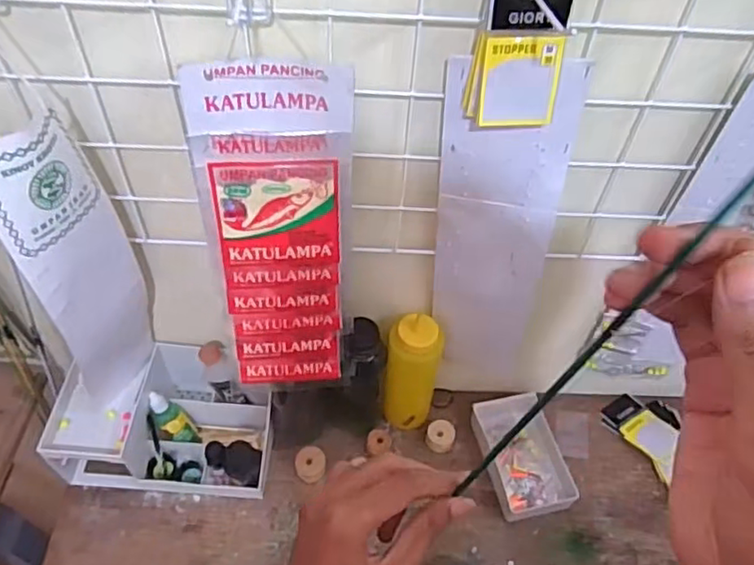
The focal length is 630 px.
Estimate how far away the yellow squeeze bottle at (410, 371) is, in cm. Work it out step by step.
Edges: (417, 312), (408, 430)
True size: about 13.7 cm
Size in the image = sqrt((417 - 408)^2 + (430 - 312)^2) = 118 px
Depth = focal length * true size / size in the image = 630 * 13.7 / 118 = 73.1 cm
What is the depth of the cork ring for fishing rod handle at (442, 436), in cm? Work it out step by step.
Edges: (440, 419), (440, 453)
True size: about 4.2 cm
Size in the image = 453 - 419 = 34 px
Depth = focal length * true size / size in the image = 630 * 4.2 / 34 = 77.8 cm
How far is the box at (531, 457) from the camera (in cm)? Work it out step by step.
Edges: (504, 397), (546, 514)
True size: about 15.0 cm
Size in the image = sqrt((546 - 504)^2 + (514 - 397)^2) = 124 px
Depth = focal length * true size / size in the image = 630 * 15.0 / 124 = 76.2 cm
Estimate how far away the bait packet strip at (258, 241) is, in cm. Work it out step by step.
Edges: (264, 60), (264, 384)
True size: about 27.9 cm
Size in the image = 384 - 60 = 324 px
Depth = focal length * true size / size in the image = 630 * 27.9 / 324 = 54.2 cm
